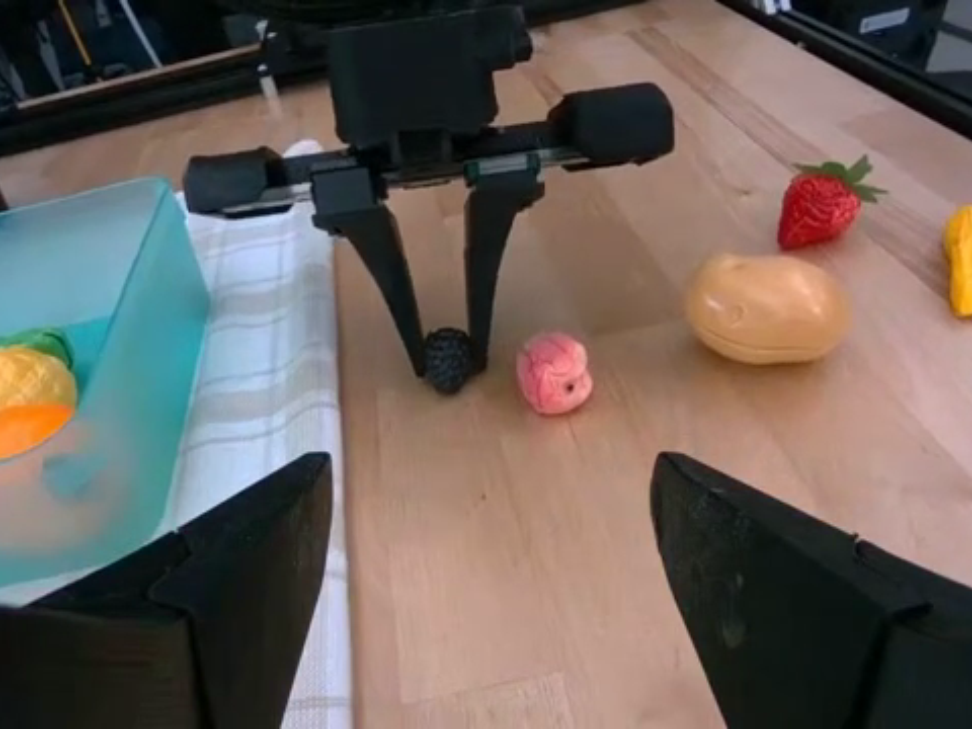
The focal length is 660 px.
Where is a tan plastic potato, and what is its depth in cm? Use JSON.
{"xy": [766, 300], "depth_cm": 23.3}
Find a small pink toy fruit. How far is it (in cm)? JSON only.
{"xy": [555, 377], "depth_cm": 24.5}
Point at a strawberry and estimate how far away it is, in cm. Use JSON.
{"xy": [825, 199], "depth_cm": 28.5}
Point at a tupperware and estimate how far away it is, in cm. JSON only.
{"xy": [77, 264], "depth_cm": 34.3}
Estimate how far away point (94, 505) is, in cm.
21.7
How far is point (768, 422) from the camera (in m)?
0.233
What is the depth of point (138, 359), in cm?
24.4
